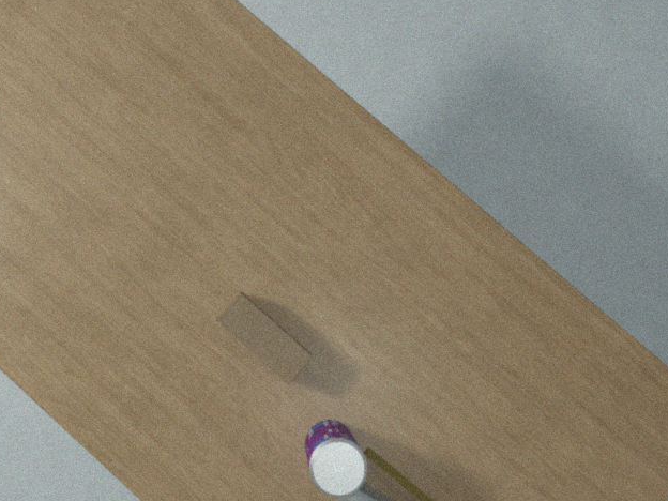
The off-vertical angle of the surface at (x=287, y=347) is 90°.
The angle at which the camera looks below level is 83°.
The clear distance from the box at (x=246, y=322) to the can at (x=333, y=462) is 6.7 cm.
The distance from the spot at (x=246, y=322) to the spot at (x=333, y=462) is 20.0 cm.
